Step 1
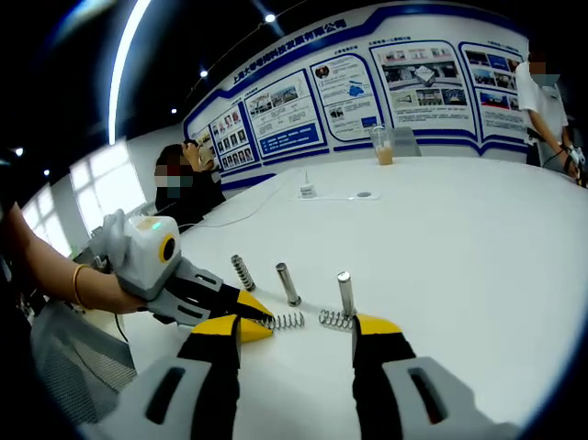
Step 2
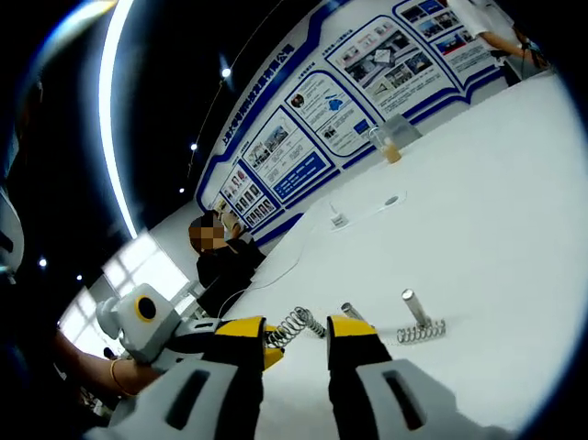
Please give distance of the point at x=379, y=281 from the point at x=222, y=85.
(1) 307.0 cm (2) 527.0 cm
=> 1
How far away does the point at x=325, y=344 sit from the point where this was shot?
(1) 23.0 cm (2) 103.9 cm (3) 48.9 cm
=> 1
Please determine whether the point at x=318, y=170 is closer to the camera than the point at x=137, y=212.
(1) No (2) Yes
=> 2
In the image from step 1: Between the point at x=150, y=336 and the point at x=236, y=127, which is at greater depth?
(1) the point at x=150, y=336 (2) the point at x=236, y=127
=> 2
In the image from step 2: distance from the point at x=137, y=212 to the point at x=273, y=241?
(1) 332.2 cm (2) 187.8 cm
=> 1
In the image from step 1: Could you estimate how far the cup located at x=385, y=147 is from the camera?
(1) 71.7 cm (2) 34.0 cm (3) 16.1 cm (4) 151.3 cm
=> 1
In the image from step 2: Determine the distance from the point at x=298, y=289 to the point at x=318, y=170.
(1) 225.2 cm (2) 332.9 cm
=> 1
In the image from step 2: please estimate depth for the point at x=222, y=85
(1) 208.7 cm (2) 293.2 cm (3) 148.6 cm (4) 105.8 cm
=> 1
